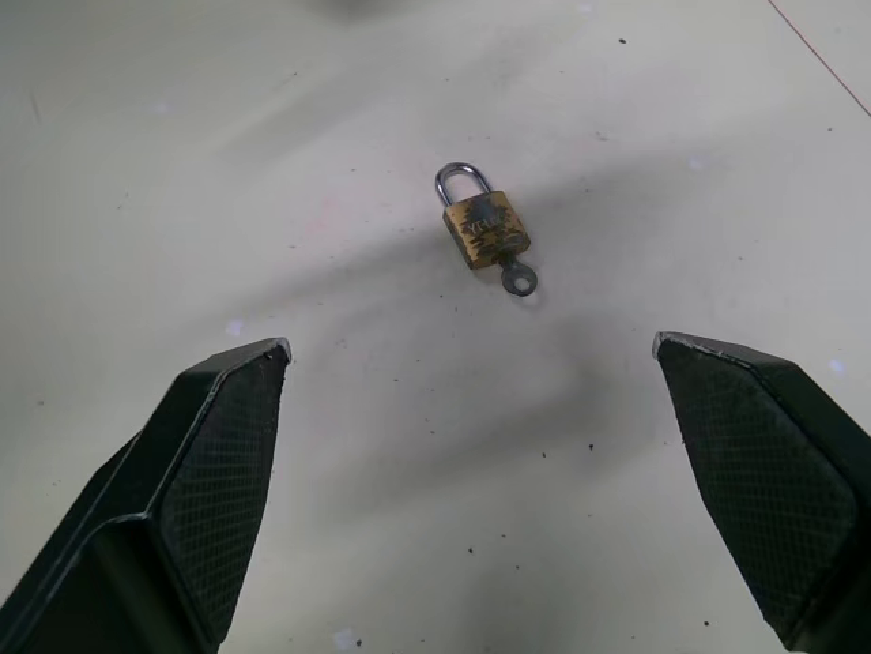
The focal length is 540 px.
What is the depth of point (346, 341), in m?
0.164
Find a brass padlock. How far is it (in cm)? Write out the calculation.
Position in the image: (485, 226)
Endpoints: (458, 246), (516, 214)
Size in the image = sqrt((516 - 458)^2 + (246 - 214)^2) = 66 px
True size ≈ 2.1 cm
Distance from the camera = focal length * true size / size in the image = 540 * 2.1 / 66 = 17.2 cm
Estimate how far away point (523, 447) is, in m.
0.153
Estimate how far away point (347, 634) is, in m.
0.126
